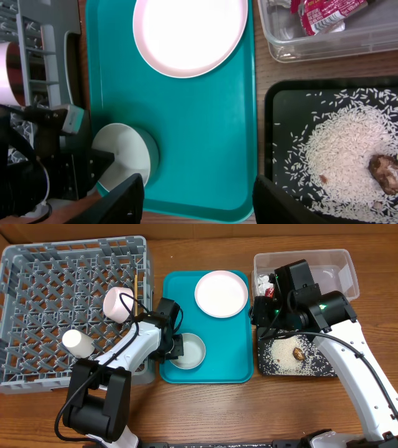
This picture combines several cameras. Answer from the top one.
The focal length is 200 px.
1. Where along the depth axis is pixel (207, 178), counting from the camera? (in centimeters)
32.2
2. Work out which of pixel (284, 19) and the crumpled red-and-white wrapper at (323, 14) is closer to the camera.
crumpled red-and-white wrapper at (323, 14)
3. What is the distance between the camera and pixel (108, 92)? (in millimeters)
385
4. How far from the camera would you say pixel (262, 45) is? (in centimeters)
28.5
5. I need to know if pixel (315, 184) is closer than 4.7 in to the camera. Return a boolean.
false
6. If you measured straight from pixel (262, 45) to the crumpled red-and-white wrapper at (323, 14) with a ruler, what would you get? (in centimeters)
8.3
